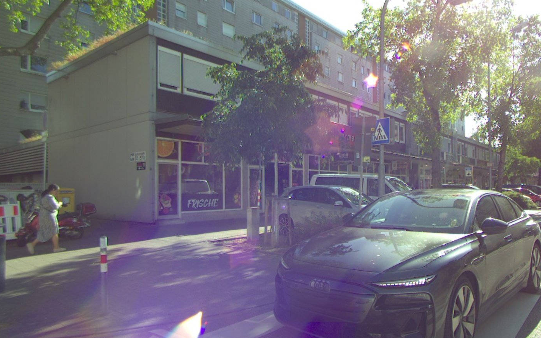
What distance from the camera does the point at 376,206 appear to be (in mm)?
5113

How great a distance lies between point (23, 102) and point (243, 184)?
20879 millimetres

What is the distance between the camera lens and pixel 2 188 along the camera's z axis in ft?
49.6

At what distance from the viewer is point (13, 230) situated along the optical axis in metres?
10.6

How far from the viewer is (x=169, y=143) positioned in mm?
15017

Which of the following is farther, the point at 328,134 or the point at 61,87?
the point at 61,87

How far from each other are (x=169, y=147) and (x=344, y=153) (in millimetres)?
10797

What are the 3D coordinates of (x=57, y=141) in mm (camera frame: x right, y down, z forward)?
(-10616, -1315, 20130)

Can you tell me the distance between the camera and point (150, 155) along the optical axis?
1437cm

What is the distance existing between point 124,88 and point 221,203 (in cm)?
581

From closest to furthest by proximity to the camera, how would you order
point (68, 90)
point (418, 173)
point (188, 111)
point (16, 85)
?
point (188, 111) < point (68, 90) < point (16, 85) < point (418, 173)

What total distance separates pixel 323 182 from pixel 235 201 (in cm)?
629

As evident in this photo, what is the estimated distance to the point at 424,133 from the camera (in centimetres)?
1746

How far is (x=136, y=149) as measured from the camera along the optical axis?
48.2ft

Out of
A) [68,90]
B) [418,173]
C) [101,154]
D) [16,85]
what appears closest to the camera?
[101,154]

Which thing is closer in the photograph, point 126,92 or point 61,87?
point 126,92

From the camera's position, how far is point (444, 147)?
39071 millimetres

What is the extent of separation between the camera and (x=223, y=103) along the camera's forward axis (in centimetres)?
1038

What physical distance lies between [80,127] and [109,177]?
367cm

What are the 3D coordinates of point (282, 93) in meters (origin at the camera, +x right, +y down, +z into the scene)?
(0.30, -1.74, 9.17)

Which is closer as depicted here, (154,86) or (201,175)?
(154,86)

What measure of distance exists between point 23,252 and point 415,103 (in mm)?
15928

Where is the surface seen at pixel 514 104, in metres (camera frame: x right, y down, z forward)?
(18.36, -4.66, 27.39)
